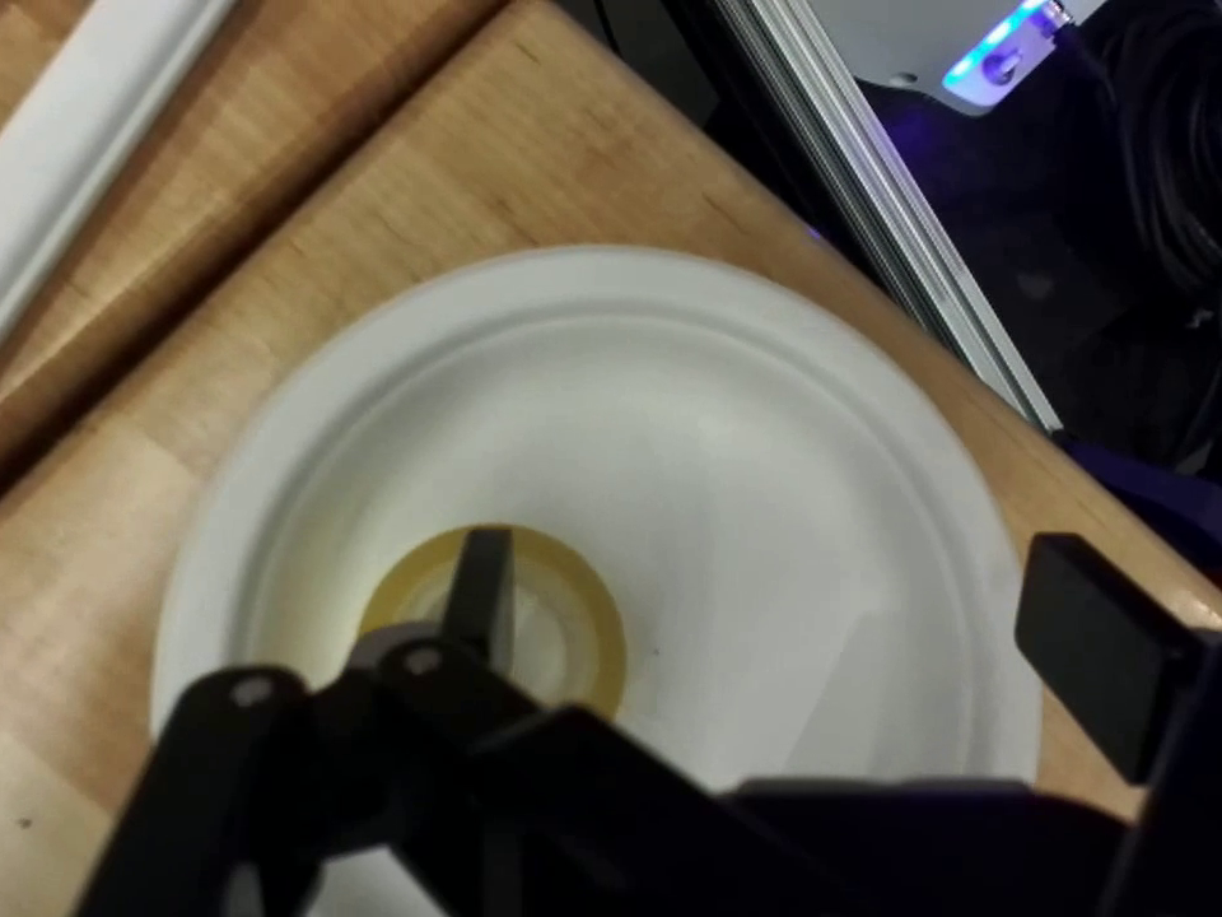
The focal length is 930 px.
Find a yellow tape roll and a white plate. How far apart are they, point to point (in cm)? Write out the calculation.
Yellow tape roll: pixel (600, 637), depth: about 17.2 cm
White plate: pixel (774, 562), depth: about 18.2 cm
Gap in the image plane: about 3.6 cm
Depth gap = 18.2 - 17.2 = 1.0 cm
Distance = sqrt(gap in the image plane^2 + depth gap^2) = sqrt(3.6^2 + 1.0^2) = 3.7 cm
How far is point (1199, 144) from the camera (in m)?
0.431
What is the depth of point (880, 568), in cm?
18.2
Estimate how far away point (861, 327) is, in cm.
20.6
